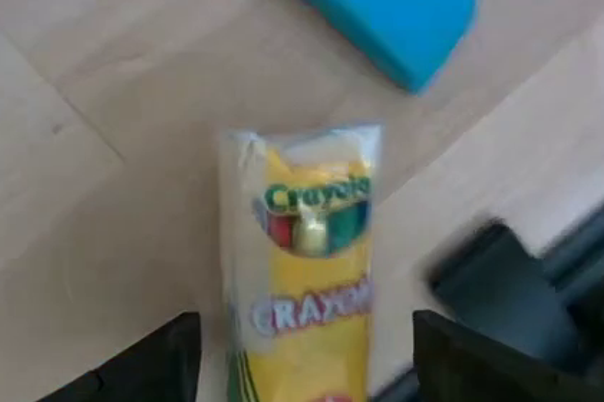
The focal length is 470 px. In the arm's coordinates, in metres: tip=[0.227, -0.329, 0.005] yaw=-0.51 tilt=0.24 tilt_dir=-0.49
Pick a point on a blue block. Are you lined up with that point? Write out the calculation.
Blue block: pixel (402, 19)
Spot straight below the gripper: (303, 326)
Offset right in the picture ≈ 0.025 m
Offset up in the picture ≈ 0.068 m
Picture right, in the arm's axes = (cos(yaw), sin(yaw)) = (cos(-0.51), sin(-0.51)) = (0.873, -0.488)
Picture up, in the arm's axes = (-sin(yaw), cos(yaw)) = (0.488, 0.873)
Move = offset right × picture right + offset up × picture up = 0.025 × (0.873, -0.488) + 0.068 × (0.488, 0.873) = (0.055, 0.047) m
Goal = tip + move = (0.227, -0.329) + (0.055, 0.047) = (0.282, -0.282) m
Distance to move = √(0.055² + 0.047²) = 0.072 m
Lined up (within 0.02 m)? 0.072 ≥ 0.02, so no
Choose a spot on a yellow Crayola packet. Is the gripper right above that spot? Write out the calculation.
Yellow Crayola packet: pixel (296, 178)
Spot straight below the gripper: (303, 326)
Offset right in the picture ≈ -0.005 m
Offset up in the picture ≈ 0.037 m
Picture right, in the arm's axes = (cos(yaw), sin(yaw)) = (cos(-0.51), sin(-0.51)) = (0.873, -0.488)
Picture up, in the arm's axes = (-sin(yaw), cos(yaw)) = (0.488, 0.873)
Move = offset right × picture right + offset up × picture up = -0.005 × (0.873, -0.488) + 0.037 × (0.488, 0.873) = (0.014, 0.035) m
Goal = tip + move = (0.227, -0.329) + (0.014, 0.035) = (0.241, -0.294) m
Distance to move = √(0.014² + 0.035²) = 0.038 m
Lined up (within 0.02 m)? 0.038 ≥ 0.02, so no
